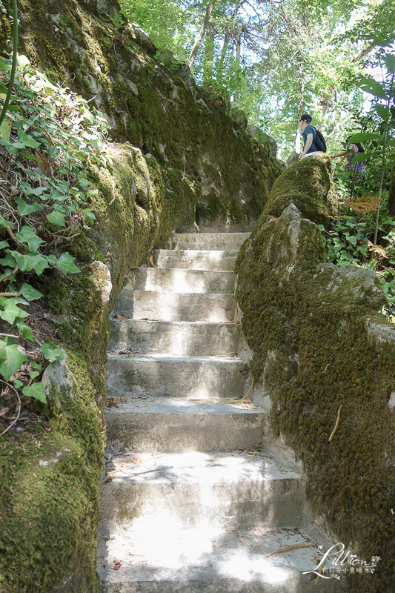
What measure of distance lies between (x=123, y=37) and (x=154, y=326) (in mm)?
4479

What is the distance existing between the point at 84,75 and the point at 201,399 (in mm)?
4021

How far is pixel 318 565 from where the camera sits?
1815mm

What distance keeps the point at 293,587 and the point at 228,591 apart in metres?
0.30

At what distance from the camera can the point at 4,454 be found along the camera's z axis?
131 centimetres

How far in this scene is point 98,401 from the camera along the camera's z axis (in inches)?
80.2

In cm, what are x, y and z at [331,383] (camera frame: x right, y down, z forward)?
(73, 47, 208)

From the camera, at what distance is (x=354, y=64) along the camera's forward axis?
1255cm

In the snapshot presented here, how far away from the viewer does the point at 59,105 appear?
256 cm

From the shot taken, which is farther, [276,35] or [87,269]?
[276,35]

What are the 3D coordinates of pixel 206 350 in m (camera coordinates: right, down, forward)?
(0.08, 0.47, 3.30)

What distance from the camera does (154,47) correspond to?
6.21m

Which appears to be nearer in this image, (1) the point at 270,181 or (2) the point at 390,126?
(2) the point at 390,126

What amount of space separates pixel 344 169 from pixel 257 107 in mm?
12583

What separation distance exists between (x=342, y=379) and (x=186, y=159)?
5692 mm

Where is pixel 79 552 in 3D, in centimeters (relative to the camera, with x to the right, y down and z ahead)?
(-44, 95, 141)

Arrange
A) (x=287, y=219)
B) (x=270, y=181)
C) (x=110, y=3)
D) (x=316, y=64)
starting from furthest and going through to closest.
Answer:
(x=316, y=64) → (x=270, y=181) → (x=110, y=3) → (x=287, y=219)

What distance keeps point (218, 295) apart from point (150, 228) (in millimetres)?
1239

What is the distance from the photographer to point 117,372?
2.83 metres

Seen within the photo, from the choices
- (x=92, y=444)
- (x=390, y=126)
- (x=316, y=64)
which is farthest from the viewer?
(x=316, y=64)

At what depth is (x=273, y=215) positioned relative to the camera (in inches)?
135

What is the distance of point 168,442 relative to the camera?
242 cm

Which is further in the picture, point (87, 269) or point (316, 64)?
point (316, 64)
